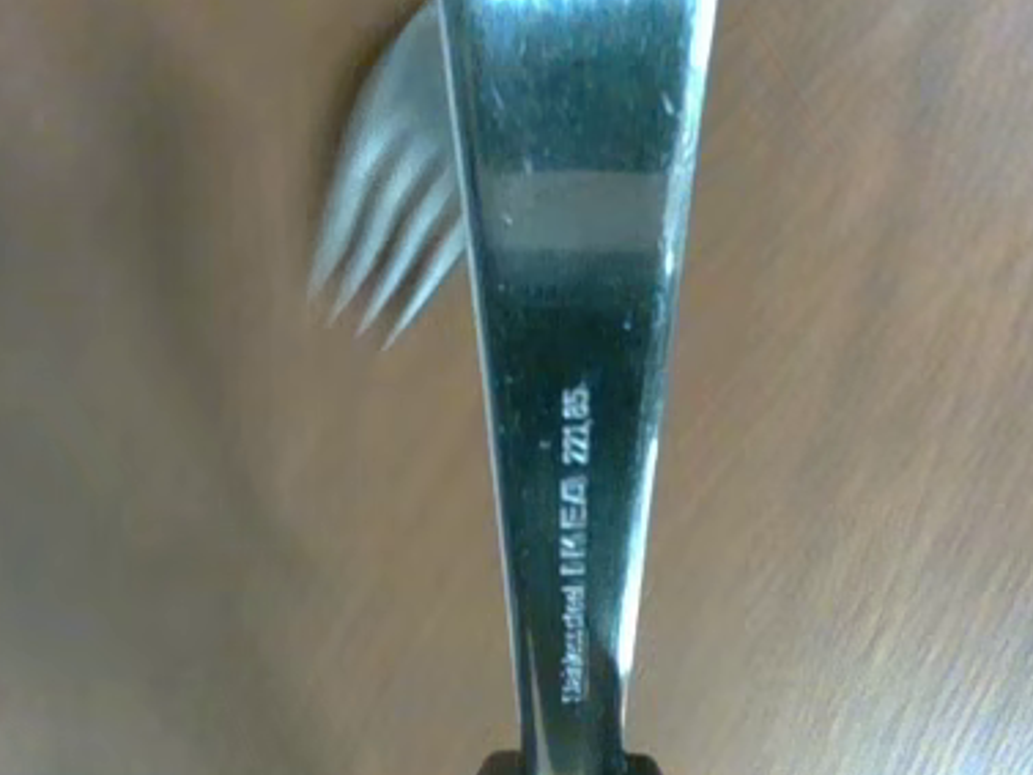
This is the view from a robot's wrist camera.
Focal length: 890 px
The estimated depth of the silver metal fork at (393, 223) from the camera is 16.3 centimetres.
